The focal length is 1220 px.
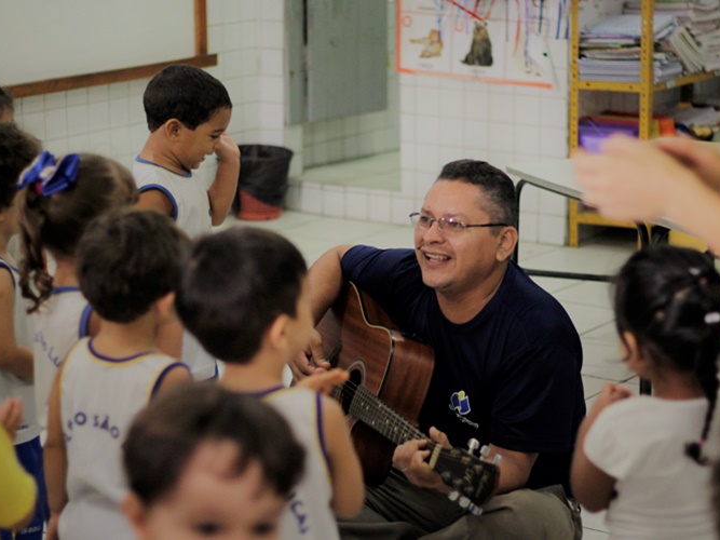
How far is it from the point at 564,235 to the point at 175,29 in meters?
2.46

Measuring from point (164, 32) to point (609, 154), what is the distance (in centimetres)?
554

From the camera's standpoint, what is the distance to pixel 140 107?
680 centimetres

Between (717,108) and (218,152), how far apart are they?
13.8 ft

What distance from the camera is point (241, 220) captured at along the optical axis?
284 inches

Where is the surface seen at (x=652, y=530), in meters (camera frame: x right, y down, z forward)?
(0.48, 0.43, 2.02)

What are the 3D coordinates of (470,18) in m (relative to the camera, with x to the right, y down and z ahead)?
(0.58, -1.33, 6.48)

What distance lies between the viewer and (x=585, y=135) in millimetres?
6303

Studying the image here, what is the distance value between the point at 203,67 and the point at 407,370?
461 cm

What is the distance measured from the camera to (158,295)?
6.99ft

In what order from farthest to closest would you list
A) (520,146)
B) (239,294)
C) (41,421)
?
1. (520,146)
2. (41,421)
3. (239,294)

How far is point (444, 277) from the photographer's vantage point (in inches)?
112

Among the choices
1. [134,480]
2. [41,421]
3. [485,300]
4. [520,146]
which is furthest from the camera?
[520,146]

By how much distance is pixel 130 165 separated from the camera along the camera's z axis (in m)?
6.83

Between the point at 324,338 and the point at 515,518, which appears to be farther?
the point at 324,338

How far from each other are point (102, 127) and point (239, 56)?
44.5 inches

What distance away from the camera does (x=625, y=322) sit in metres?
2.02

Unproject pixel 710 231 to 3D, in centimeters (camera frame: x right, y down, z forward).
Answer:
(45, -5, 157)

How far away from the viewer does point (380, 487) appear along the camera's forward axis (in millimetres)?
2900

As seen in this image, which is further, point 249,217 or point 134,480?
point 249,217

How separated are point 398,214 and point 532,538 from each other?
4512 millimetres

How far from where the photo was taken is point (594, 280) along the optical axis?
5.21 m

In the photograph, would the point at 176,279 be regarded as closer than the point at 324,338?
Yes
